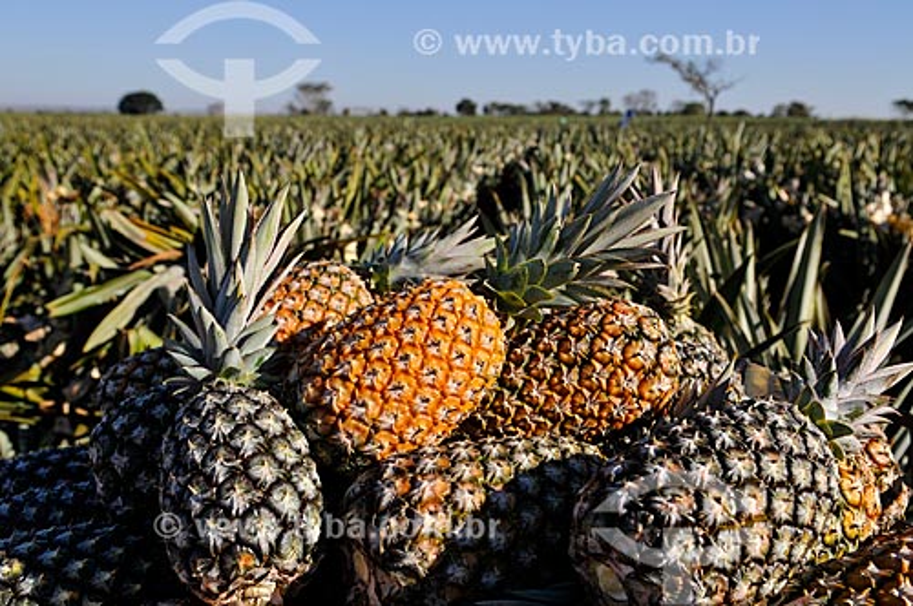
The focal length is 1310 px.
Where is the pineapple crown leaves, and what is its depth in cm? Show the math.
Pixel: (232, 289)
Edges: (214, 376), (243, 177)
Apparent size = √((243 − 214)² + (376 − 177)²) = 201 px
True size ≈ 15.8 cm
Depth = focal length × true size ÷ apparent size = 1310 × 15.8 ÷ 201 = 103.0 cm
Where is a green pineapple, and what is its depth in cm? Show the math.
Pixel: (132, 449)
Edges: (115, 513), (148, 387)
Apparent size = √((148 − 115)² + (513 − 387)²) = 130 px
True size ≈ 9.9 cm
Depth = focal length × true size ÷ apparent size = 1310 × 9.9 ÷ 130 = 99.8 cm
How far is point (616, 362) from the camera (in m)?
1.019
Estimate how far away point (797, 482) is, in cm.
89.0
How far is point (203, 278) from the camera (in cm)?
107.1
